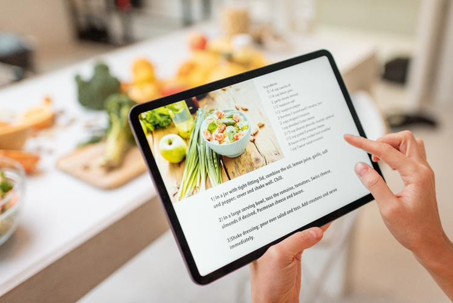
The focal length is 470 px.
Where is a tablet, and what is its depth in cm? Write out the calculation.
Position in the image: (252, 159)
Opposite edges: (163, 208), (350, 104)
Apparent size = sqrt((350 - 163)^2 + (208 - 104)^2) = 214 px
Real size: about 25.2 cm
Distance from the camera = focal length * real size / apparent size = 470 * 25.2 / 214 = 55.3 cm
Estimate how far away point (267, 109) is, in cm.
56.9
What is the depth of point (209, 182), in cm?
53.5
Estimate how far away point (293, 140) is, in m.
0.573
